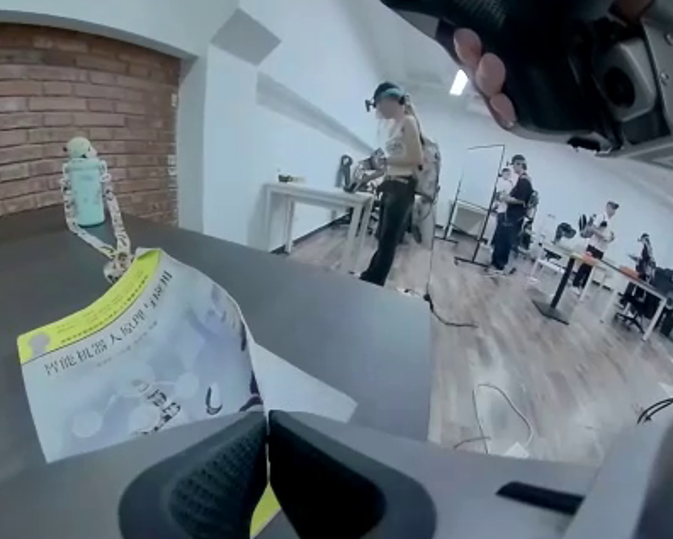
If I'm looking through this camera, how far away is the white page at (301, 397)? 20cm.
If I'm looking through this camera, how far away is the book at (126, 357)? 18cm.
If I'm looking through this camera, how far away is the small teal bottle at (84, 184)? 46cm.
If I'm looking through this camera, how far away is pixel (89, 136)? 73cm.
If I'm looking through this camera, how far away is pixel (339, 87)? 305cm.
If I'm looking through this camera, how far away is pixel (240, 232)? 177cm.
